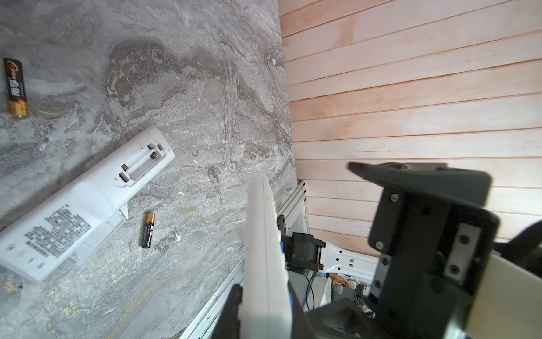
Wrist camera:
Please determine whether the surface at <81, 161> is closer to the camera than the surface at <362, 14>. Answer: yes
Tell me by how much the surface at <69, 69> is farther from the camera than the surface at <19, 97>. (in cm) Answer: approx. 3.6 cm
Looking at this photo, would you say the surface at <385, 237> is nearer to the camera than the surface at <132, 66>? Answer: yes
Let me check the distance from the surface at <362, 14> to the surface at <69, 69>. (in cm) Answer: approx. 65.2 cm
